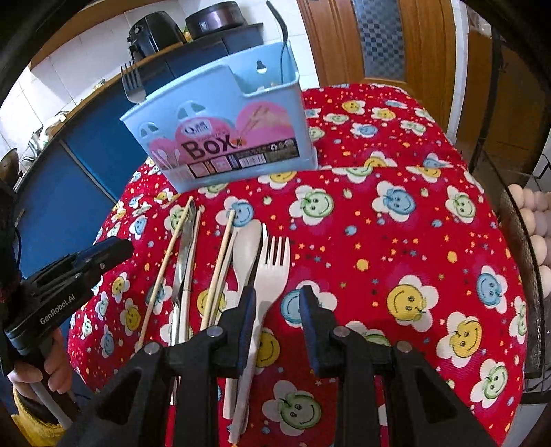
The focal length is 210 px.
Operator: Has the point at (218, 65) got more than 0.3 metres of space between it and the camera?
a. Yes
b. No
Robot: b
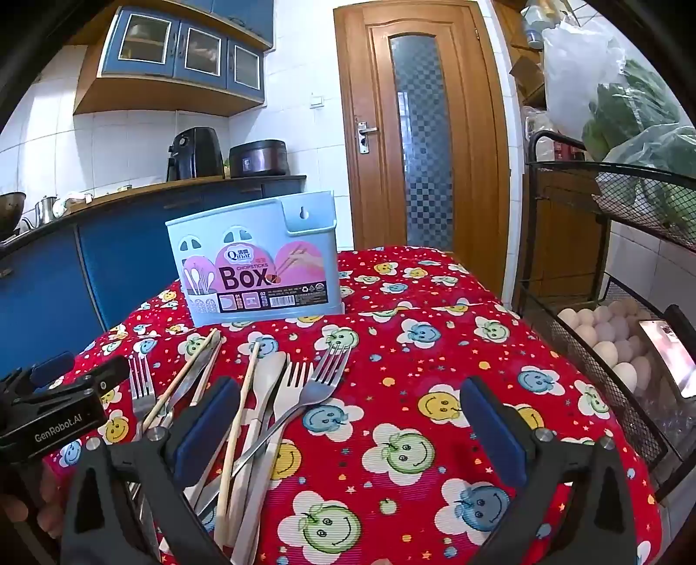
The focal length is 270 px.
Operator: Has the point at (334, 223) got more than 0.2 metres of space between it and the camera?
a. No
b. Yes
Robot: b
